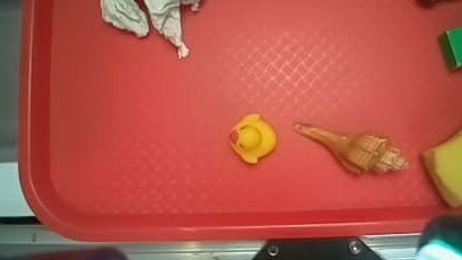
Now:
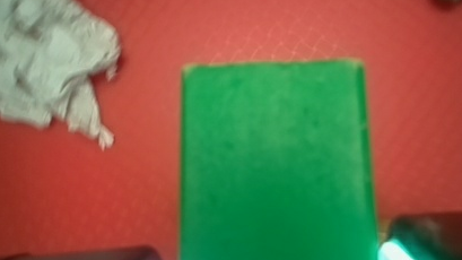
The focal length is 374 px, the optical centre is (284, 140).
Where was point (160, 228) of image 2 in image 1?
[211, 118]
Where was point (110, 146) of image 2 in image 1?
[185, 56]
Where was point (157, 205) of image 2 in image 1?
[211, 101]
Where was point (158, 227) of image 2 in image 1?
[209, 117]
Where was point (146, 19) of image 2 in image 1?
out of view
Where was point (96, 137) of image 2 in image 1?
[177, 48]
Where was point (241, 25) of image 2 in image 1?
out of view
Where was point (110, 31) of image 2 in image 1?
out of view
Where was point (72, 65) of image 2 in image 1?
out of view
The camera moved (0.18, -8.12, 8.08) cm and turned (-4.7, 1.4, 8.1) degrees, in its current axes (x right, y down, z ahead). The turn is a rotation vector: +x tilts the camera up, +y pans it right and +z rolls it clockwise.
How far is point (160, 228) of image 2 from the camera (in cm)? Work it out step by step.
Match in image 1: (211, 118)
Lens distortion: small
Without the rotation = (211, 118) rotated by (4.7, -1.4, -8.1) degrees = (196, 98)
Parallax in y = 98 − 228 = -130 px
Pixels from centre = 98 − 140 = -42 px
Depth = (focal length × move down − pixels from centre × move ahead) / parallax = (374 × (-8.12) − (-42) × 8.08) / (-130) = (-3036.88 − (-339.36)) / (-130) = -2697.52 / (-130) = 20.8 cm
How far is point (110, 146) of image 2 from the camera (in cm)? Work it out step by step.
Match in image 1: (185, 56)
Lens distortion: small
Without the rotation = (185, 56) rotated by (4.7, -1.4, -8.1) degrees = (160, 38)
Parallax in y = 38 − 146 = -108 px
Pixels from centre = 38 − 140 = -102 px
Depth = (focal length × move down − pixels from centre × move ahead) / parallax = (374 × (-8.12) − (-102) × 8.08) / (-108) = (-3036.88 − (-824.16)) / (-108) = -2212.72 / (-108) = 20.5 cm
